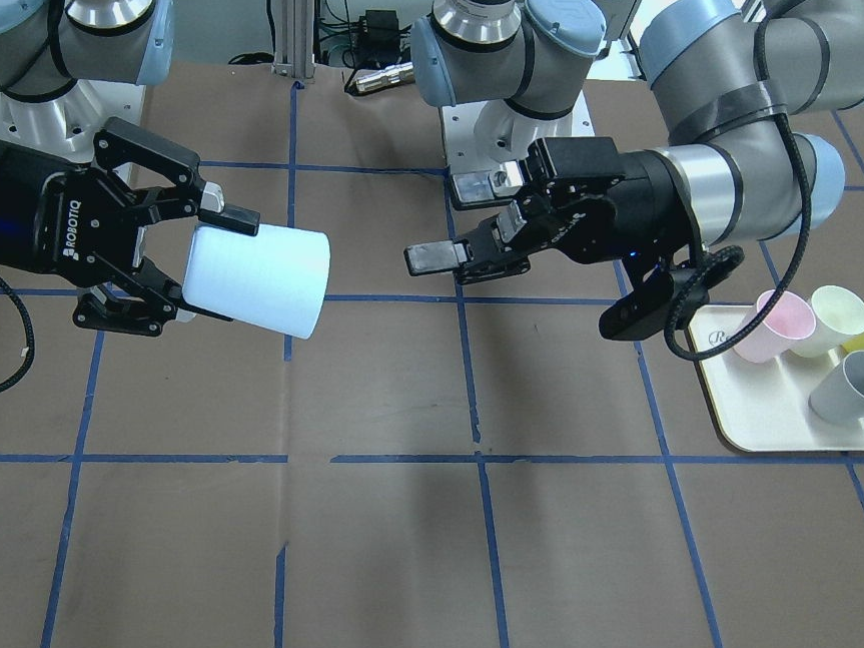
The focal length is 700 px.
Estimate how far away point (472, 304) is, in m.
0.98
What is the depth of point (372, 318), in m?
0.96
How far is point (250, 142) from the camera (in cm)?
110.8
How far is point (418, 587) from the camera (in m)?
0.78
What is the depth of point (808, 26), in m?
0.53
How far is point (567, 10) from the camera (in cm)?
93.1
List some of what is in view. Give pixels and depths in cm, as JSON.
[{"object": "aluminium frame post", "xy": [294, 9], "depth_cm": 109.4}, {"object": "grey plastic cup", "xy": [861, 380], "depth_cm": 88.7}, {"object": "pale green plastic cup", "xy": [838, 314], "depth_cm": 93.2}]
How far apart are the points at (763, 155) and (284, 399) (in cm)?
57.9
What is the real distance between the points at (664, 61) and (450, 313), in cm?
47.4
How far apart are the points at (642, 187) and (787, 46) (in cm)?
19.1
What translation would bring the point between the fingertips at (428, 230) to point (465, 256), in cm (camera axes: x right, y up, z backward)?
3.3, -1.0, -5.3
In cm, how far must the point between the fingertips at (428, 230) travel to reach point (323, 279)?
7.9
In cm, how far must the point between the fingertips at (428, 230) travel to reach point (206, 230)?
14.4
